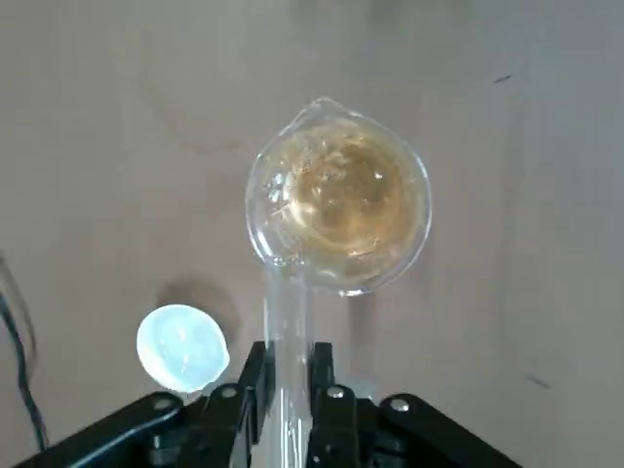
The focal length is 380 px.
Of pixel (x=130, y=251) and pixel (x=522, y=52), the one with the larger depth is pixel (x=130, y=251).
The front-to-back separation from pixel (x=609, y=336) back to pixel (x=90, y=321) is 0.046 meters.
From the viewpoint of this photo, pixel (x=423, y=386) is 0.277 meters away.
The segment joining pixel (x=130, y=251) and pixel (x=522, y=52) has a length of 0.291 meters.
The distance from the camera to pixel (x=135, y=298) is 0.288 meters.
Along the camera's viewing axis, pixel (x=158, y=169) is 0.264 meters out.
